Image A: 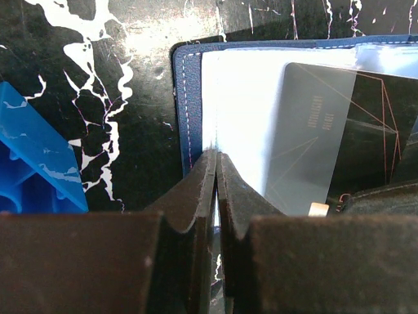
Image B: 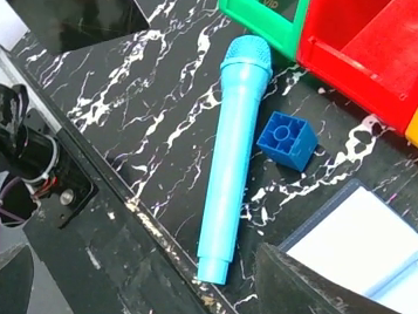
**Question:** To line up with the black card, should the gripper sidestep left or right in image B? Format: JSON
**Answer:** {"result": "left"}

